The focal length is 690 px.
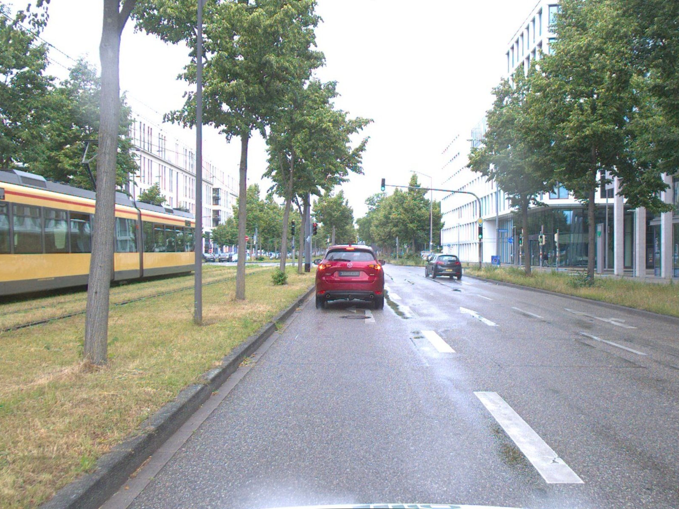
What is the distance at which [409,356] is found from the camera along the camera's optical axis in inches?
392

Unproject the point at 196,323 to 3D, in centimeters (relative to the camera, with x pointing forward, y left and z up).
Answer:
(1258, 260, -120)

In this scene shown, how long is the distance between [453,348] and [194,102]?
7.83m

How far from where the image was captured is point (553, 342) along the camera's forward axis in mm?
11528

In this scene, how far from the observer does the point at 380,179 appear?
47236mm

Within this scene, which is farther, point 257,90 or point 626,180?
point 626,180

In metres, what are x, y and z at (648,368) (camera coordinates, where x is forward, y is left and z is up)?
(9.06, -4.17, -1.47)

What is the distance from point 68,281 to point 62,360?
13.5 m

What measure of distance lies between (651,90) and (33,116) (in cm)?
2205

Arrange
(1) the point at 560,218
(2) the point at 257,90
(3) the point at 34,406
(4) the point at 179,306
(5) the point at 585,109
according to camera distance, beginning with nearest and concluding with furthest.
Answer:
(3) the point at 34,406 → (2) the point at 257,90 → (4) the point at 179,306 → (5) the point at 585,109 → (1) the point at 560,218

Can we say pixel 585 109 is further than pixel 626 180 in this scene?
No

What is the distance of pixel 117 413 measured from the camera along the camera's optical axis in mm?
5600

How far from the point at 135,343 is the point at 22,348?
4.93ft

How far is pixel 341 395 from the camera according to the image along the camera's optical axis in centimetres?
738

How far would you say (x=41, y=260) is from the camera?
63.9 feet

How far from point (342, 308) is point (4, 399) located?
11.8 m

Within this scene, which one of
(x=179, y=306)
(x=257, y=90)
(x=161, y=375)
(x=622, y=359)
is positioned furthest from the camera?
(x=179, y=306)

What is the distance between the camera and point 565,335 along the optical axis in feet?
42.2

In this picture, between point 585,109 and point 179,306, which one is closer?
point 179,306

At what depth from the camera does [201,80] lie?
12698 mm

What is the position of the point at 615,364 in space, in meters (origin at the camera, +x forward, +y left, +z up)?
(9.33, -3.82, -1.45)

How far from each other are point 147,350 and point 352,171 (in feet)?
94.0

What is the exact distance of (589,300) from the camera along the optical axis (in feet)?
71.8
